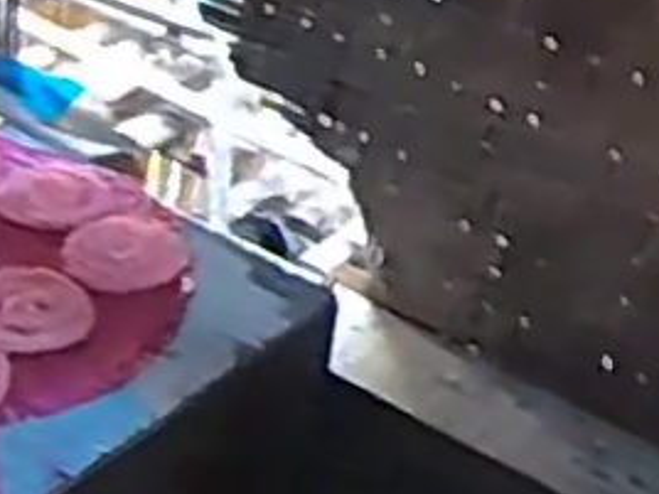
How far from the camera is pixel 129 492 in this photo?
844 millimetres

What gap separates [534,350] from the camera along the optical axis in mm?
1104

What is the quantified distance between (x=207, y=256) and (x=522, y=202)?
263 millimetres

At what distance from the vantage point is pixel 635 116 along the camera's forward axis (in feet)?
3.183

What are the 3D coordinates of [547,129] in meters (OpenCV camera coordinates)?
(0.157, -0.086, 1.017)

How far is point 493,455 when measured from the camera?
1039mm

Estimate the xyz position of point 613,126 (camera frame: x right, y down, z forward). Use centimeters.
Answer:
(19.8, -8.5, 98.5)

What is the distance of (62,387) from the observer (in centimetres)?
78.8

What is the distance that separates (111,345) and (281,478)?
7.90 inches

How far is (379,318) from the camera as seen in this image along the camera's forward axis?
1.150 metres

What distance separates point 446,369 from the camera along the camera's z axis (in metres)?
1.119

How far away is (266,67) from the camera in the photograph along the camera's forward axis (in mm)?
1141

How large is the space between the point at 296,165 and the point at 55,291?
45.5cm

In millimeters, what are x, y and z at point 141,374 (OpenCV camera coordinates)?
(-110, 75, 808)

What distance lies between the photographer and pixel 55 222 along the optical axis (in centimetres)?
94.2
